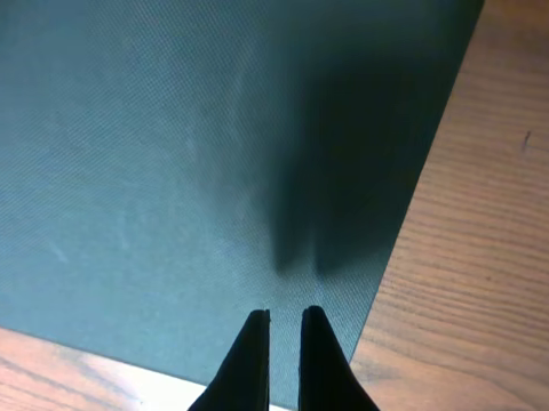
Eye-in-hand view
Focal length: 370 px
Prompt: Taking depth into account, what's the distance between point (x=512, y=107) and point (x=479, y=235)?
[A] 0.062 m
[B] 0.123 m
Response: A

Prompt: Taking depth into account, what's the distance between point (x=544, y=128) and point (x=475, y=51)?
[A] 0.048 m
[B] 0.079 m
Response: A

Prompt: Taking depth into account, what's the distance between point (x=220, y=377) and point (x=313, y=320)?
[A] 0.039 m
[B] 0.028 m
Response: B

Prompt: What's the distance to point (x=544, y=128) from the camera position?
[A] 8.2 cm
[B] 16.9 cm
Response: B

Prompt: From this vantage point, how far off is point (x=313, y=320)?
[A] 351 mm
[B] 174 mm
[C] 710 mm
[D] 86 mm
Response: D

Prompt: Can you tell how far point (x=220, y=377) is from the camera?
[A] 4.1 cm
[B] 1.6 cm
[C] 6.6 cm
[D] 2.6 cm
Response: C

